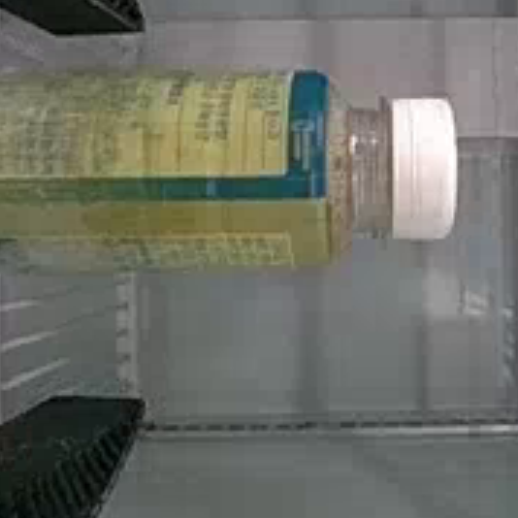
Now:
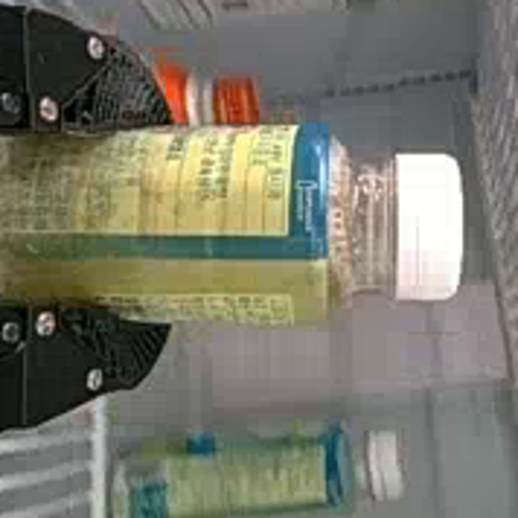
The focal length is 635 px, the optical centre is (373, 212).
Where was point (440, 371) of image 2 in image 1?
hidden
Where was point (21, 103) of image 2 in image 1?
moved
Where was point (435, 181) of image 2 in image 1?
moved
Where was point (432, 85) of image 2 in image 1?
out of view
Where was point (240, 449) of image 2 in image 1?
hidden
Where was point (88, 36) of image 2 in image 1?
moved
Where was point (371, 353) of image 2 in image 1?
[362, 87]
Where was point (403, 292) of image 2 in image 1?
moved
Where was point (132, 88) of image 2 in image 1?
moved
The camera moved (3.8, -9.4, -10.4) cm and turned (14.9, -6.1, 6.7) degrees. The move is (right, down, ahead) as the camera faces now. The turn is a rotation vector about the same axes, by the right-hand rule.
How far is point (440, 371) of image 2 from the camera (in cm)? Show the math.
Same point in image 1: hidden, so can't triangulate
Depth ≈ 53.3 cm
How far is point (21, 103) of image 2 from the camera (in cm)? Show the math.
Same point in image 1: it moved, so can't triangulate
Depth ≈ 13.2 cm
